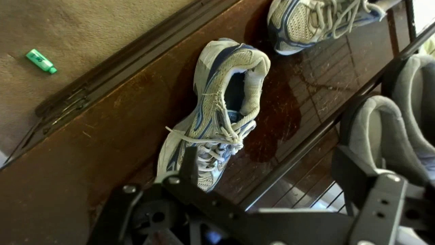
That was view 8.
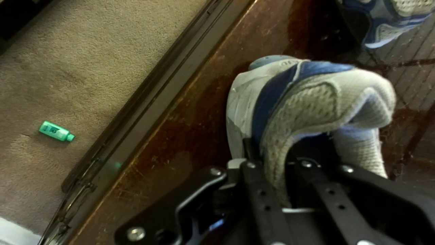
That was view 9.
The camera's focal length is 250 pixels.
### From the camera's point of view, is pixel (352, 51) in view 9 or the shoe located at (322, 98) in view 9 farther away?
Pixel (352, 51) in view 9 is further.

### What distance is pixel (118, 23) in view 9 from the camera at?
Pixel (118, 23) in view 9 sits about 87.3 centimetres away.

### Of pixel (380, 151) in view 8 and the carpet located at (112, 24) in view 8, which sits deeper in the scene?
The carpet located at (112, 24) in view 8 is the farther one.

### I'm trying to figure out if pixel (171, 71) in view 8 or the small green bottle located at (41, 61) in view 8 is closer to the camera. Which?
Pixel (171, 71) in view 8, by the look of it.

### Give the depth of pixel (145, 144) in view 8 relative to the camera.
About 38.2 centimetres from the camera.

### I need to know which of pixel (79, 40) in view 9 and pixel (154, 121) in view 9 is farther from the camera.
Pixel (79, 40) in view 9 is the more distant one.

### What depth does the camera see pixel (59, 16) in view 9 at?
80.3 centimetres.

